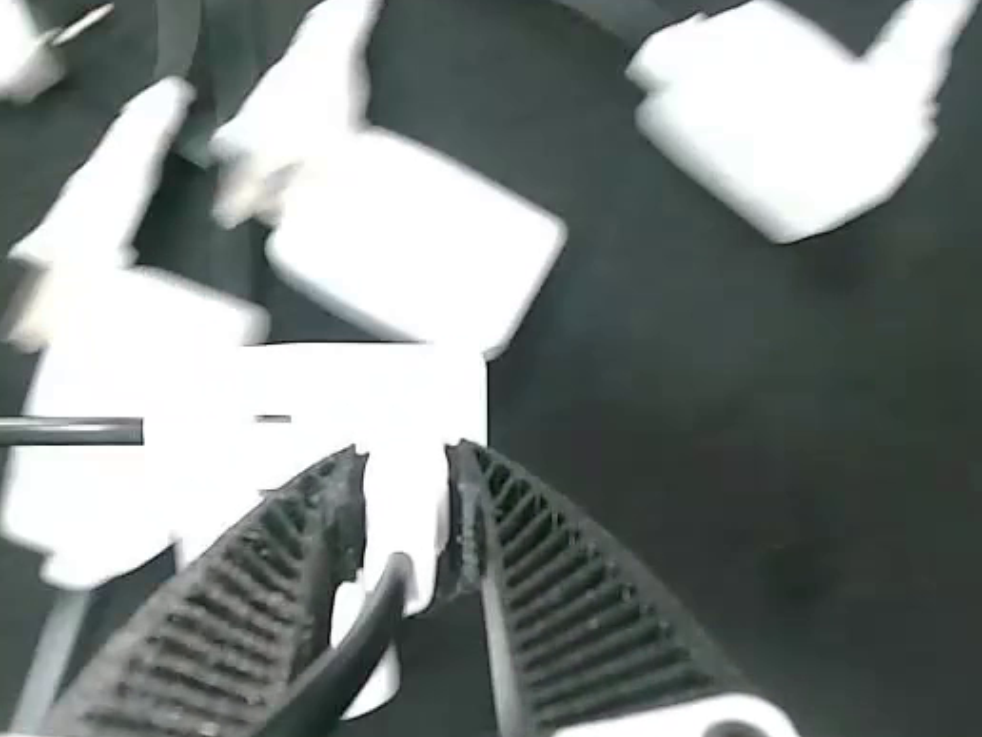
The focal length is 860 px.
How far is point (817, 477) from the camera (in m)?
0.20
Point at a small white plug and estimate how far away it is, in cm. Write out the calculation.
Pixel: (309, 101)
Edges: (219, 220), (378, 13)
Apparent size = √((378 − 219)² + (220 − 13)²) = 261 px
True size ≈ 6.0 cm
Distance from the camera = focal length × true size ÷ apparent size = 860 × 6.0 ÷ 261 = 19.8 cm
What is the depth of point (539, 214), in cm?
19.8
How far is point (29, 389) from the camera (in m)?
0.18
